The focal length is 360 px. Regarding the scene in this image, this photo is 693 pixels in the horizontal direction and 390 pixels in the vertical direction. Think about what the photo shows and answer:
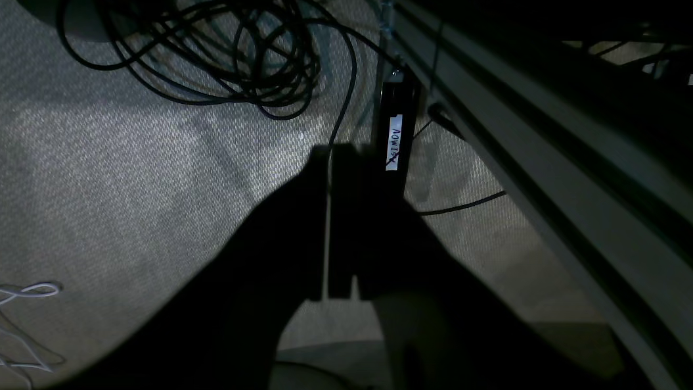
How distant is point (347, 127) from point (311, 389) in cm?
82.1

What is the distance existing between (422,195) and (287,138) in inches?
12.17

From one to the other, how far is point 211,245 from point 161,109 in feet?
1.003

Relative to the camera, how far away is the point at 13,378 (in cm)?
101.4

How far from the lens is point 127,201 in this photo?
0.687m

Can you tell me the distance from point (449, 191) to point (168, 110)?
21.88 inches

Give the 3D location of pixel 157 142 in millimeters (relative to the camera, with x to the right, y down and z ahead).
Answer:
(-331, -92, 622)

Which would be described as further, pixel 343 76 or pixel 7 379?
pixel 7 379

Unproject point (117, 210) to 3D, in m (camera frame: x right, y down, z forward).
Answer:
(-0.450, 0.031, 0.698)

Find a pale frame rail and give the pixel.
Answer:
(575, 198)

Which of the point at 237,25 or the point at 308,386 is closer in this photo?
the point at 237,25

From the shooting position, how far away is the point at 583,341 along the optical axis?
45.04 inches

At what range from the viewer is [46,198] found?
0.671 meters

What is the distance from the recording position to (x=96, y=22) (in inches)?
19.38

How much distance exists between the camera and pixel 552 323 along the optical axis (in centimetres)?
107.2

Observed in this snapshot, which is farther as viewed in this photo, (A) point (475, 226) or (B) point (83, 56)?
(A) point (475, 226)

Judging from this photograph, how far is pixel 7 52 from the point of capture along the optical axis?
52.1 cm

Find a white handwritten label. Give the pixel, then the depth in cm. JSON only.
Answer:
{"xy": [393, 141], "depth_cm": 60.5}

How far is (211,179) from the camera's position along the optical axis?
0.671 metres
